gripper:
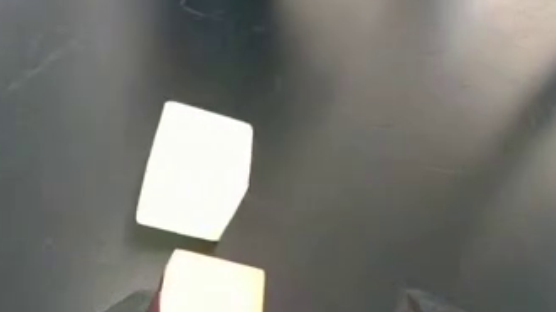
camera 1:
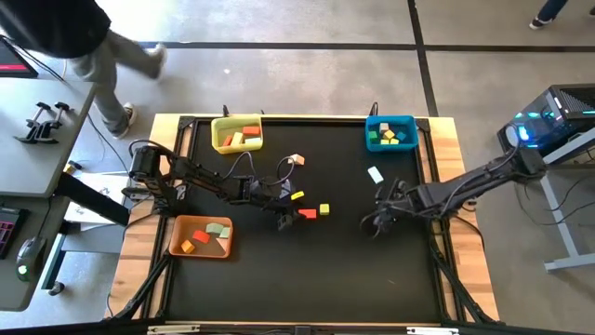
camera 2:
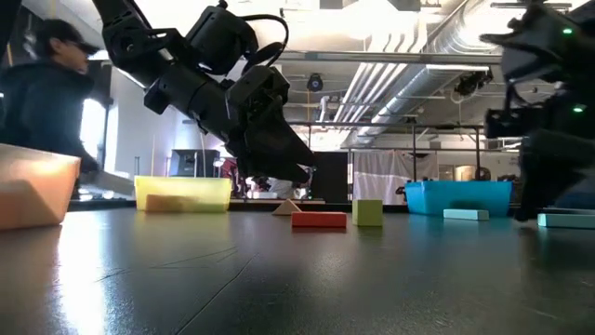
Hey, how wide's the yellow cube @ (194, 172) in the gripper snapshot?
0.031m

